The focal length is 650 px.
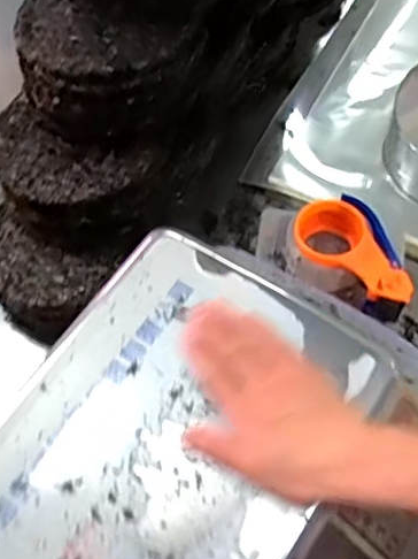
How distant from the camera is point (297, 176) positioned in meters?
0.885

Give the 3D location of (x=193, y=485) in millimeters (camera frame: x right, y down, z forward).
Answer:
(-11, 144, 449)

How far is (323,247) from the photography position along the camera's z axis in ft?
2.632

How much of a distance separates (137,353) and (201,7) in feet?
1.457

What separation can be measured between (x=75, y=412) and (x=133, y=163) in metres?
0.330

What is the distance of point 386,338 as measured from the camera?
24.80 inches

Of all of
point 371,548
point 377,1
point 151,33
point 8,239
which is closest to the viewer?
point 371,548

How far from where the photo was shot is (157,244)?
1.831 ft

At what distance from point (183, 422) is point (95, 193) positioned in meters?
0.328

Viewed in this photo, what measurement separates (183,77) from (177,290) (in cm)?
31.9

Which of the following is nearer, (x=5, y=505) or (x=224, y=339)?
(x=5, y=505)

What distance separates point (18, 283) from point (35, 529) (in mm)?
381

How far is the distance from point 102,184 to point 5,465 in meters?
0.351

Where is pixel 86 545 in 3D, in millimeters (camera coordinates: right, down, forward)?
(-81, 178, 430)

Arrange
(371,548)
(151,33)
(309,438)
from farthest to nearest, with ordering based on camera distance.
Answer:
1. (151,33)
2. (371,548)
3. (309,438)

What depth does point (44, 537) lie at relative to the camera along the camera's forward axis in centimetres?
43.4

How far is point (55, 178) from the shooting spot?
73.4 cm

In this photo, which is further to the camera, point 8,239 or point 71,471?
point 8,239

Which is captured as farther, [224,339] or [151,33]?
[151,33]

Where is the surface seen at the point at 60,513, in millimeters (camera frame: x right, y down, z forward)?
(-101, 159, 441)

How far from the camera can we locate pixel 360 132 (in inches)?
36.72

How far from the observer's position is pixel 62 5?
769mm

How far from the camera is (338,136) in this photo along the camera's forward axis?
36.46 inches
